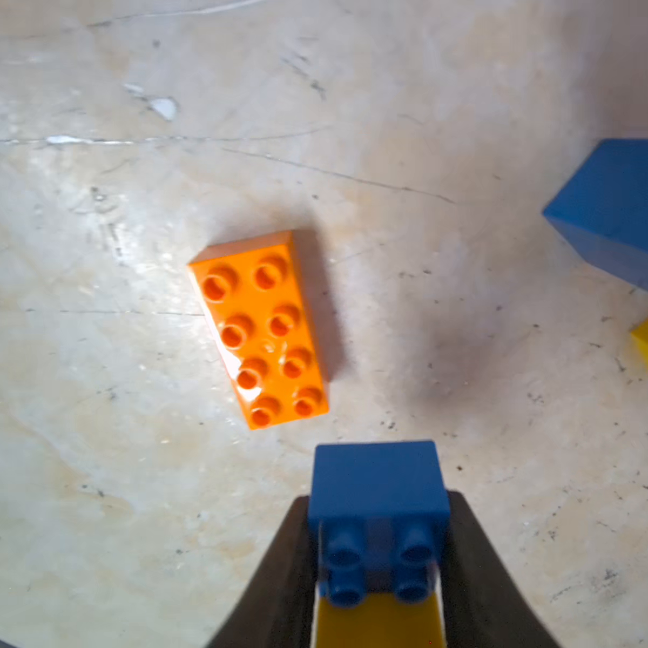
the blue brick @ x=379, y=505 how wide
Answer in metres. 0.031 metres
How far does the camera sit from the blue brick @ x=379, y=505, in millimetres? 81 millimetres
